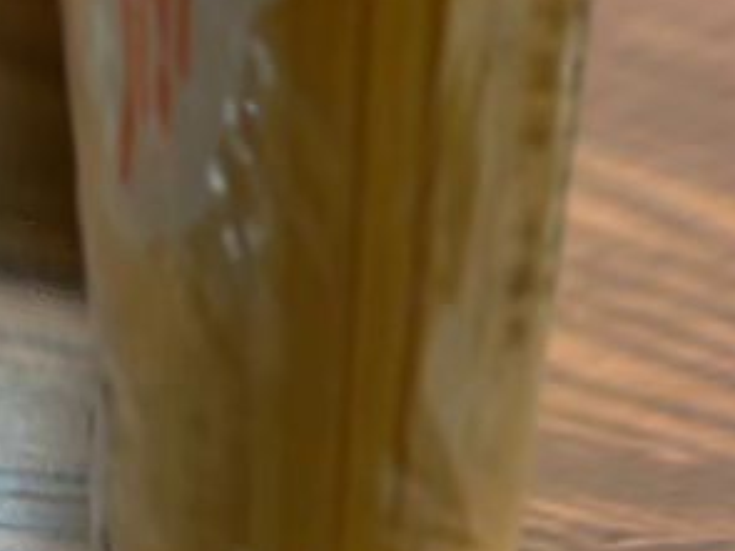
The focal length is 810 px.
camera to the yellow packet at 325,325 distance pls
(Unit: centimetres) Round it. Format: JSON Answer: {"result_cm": 6}
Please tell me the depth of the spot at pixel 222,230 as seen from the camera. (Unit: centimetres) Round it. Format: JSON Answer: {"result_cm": 6}
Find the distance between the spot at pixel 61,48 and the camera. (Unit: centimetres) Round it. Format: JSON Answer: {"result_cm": 11}
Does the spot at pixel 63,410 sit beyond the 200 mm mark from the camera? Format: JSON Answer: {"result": false}
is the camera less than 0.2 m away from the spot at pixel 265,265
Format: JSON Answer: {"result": true}
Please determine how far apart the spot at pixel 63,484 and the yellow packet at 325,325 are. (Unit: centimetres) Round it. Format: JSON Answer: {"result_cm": 9}
